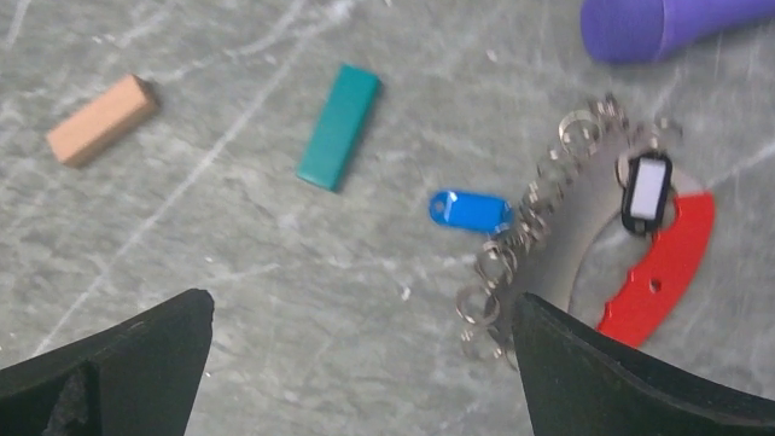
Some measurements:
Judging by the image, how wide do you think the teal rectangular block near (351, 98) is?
2.7 cm wide.
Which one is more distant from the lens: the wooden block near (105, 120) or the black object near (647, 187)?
It would be the wooden block.
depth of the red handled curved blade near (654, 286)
Roughly 29.1 cm.
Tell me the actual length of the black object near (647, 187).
Roughly 4.7 cm.
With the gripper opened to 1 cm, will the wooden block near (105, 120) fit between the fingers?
nope
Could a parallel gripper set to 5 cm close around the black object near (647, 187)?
yep
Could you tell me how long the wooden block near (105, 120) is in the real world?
I'd guess 7.8 cm.
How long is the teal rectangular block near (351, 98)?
close to 7.5 cm
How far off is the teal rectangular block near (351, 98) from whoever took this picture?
Somewhere near 31.9 cm.
